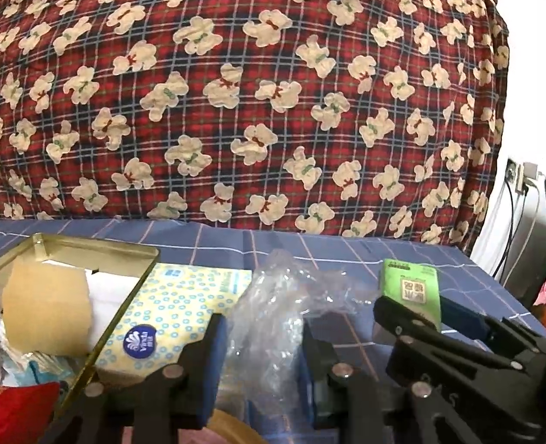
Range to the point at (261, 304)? The range from the camera to the point at (261, 304) is 111 millimeters.
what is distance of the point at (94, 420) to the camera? The point at (94, 420) has a depth from the camera of 41 millimeters.
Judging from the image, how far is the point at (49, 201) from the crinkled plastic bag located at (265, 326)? Taking depth into account, the point at (49, 201) and the crinkled plastic bag located at (265, 326) are 532 millimeters apart.
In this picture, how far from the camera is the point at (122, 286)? The point at (122, 286) is at a depth of 249 millimeters.
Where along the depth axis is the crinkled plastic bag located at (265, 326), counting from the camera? The picture puts the crinkled plastic bag located at (265, 326) at a depth of 102 millimeters.
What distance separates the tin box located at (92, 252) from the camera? The estimated depth of the tin box located at (92, 252) from the camera is 258 millimeters.
